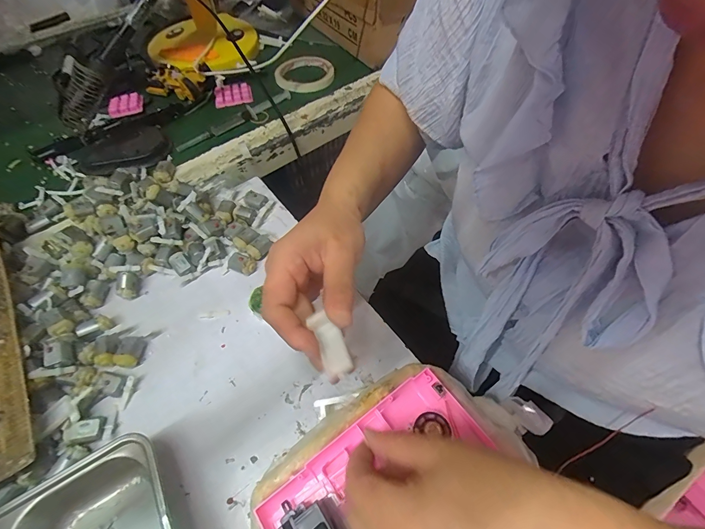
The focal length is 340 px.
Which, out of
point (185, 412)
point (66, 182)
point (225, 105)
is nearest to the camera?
point (185, 412)

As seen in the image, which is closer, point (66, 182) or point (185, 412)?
point (185, 412)

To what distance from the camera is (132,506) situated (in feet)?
0.867

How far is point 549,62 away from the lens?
0.174m

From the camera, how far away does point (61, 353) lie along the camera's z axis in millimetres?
302

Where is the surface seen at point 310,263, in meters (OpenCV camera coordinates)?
(-0.030, -0.001, 0.244)

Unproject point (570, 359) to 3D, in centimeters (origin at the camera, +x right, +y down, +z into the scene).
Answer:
(15.9, 7.0, 24.8)

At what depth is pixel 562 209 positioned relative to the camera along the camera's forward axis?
0.636ft

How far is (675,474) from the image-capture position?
0.356 meters

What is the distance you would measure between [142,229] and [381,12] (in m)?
0.464

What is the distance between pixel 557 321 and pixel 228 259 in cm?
32.3

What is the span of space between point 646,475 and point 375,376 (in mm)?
321

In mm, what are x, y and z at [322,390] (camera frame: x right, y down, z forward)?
(-28, 117, 314)

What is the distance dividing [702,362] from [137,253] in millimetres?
477

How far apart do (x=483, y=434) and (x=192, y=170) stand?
446mm

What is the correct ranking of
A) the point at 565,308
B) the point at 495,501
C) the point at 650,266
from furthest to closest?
the point at 565,308 > the point at 650,266 > the point at 495,501

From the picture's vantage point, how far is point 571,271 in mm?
224

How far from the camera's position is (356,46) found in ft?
1.972

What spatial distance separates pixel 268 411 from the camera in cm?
30.6

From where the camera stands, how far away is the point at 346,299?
233mm

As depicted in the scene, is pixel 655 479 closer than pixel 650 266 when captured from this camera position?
No

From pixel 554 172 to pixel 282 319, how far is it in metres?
0.193

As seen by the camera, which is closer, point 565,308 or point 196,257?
point 565,308
